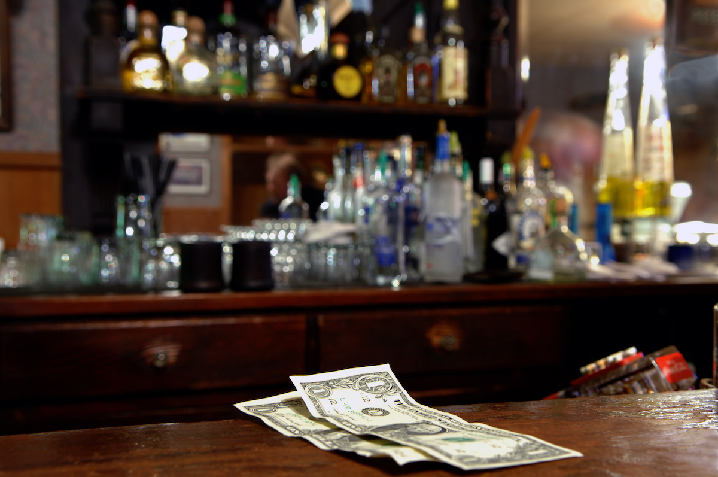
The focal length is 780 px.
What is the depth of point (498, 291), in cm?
144.7
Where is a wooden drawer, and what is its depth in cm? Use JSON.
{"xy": [443, 338], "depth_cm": 141.3}
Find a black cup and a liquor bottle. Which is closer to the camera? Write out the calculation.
Black cup: pixel (201, 266), depth: about 134.7 cm
Liquor bottle: pixel (654, 139), depth: about 190.9 cm
Depths: 134.7 < 190.9
Answer: black cup
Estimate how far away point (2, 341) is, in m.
1.256
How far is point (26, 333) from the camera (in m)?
1.264
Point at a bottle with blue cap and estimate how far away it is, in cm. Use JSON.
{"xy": [444, 218], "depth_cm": 149.2}
